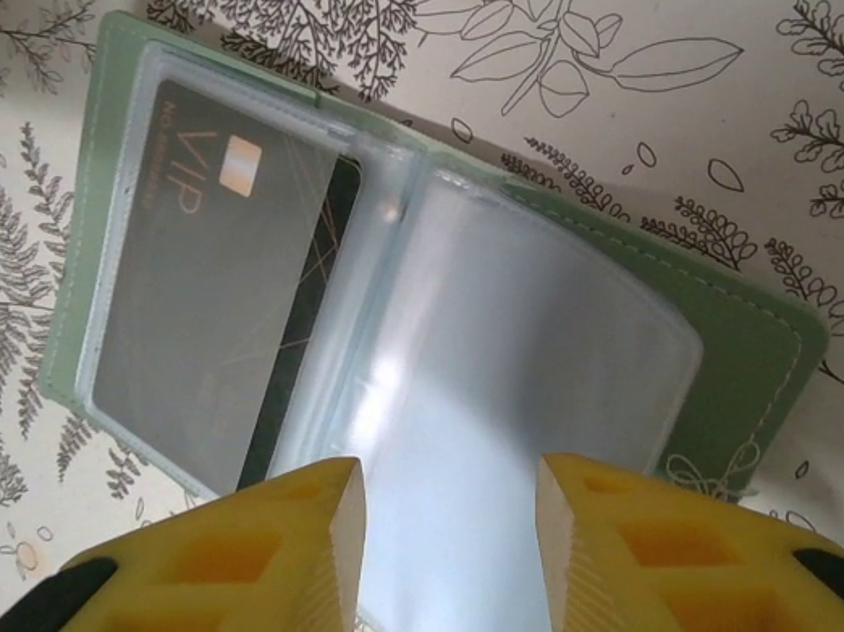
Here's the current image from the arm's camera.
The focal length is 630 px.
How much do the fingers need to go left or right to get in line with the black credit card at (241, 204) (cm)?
Left 4.3 centimetres
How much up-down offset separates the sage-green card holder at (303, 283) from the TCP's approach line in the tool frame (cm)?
Up 1.0 centimetres
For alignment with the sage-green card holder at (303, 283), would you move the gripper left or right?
Left
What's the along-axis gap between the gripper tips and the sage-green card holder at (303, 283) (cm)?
4.4 centimetres
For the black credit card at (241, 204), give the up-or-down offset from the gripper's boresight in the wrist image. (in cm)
Up 2.3 centimetres
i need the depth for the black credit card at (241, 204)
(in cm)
13.2 centimetres
